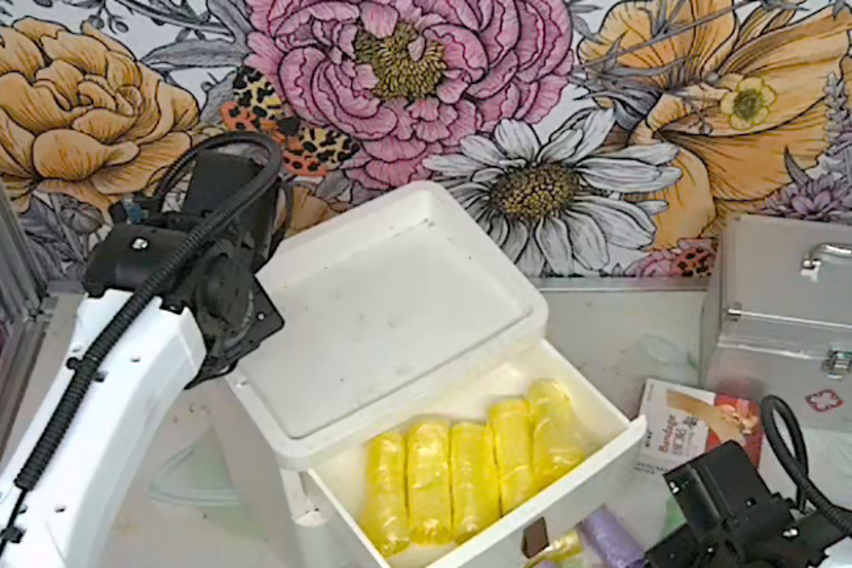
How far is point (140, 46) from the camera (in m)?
1.027
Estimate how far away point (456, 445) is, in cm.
85.6
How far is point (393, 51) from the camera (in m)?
1.035
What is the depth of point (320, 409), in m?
0.804
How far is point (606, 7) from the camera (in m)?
0.999
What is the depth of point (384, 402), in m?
0.811
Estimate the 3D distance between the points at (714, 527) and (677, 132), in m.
0.534
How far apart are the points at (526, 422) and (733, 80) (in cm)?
46.7
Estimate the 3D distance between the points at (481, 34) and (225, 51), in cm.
26.5
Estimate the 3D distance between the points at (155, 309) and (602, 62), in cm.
65.1
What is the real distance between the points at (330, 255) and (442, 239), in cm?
10.9
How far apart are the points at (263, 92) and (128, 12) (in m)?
0.153
